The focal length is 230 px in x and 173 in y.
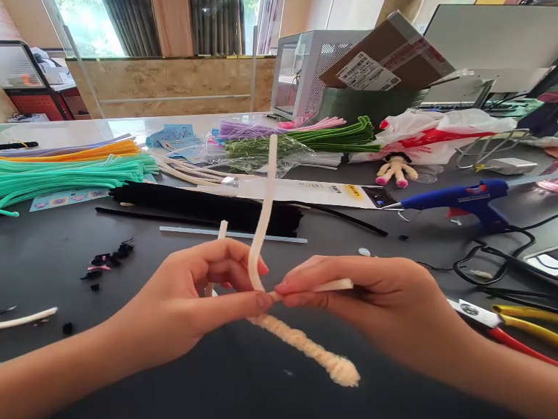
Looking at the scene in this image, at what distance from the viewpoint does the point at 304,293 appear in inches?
6.07

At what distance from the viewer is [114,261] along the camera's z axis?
24.1cm

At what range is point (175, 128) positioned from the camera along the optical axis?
0.63 metres

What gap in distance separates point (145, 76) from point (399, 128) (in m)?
2.36

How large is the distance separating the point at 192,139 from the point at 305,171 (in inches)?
15.26

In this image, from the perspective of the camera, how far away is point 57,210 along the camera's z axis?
1.000ft

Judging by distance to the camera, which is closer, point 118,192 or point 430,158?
point 118,192

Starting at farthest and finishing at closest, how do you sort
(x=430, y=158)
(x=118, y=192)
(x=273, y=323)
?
(x=430, y=158)
(x=118, y=192)
(x=273, y=323)

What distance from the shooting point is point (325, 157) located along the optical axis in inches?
20.03

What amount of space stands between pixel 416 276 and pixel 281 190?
278 mm

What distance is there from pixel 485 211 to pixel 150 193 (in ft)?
1.59

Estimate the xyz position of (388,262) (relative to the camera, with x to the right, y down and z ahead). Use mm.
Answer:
(61, 40, 154)

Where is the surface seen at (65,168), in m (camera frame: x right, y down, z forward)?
(-0.404, -0.104, 0.350)

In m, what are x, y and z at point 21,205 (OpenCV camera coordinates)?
(-0.444, -0.006, 0.304)

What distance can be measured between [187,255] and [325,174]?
41.7 cm

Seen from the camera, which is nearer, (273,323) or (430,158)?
(273,323)

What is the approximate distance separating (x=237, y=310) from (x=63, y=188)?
43.9 cm

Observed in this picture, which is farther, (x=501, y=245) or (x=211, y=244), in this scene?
(x=501, y=245)

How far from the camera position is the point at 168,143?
1.942ft

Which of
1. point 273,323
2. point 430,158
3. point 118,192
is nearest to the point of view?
point 273,323

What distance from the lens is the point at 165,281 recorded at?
13.4 cm

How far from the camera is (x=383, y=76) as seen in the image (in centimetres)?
58.8

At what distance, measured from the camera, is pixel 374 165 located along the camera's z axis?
22.88 inches
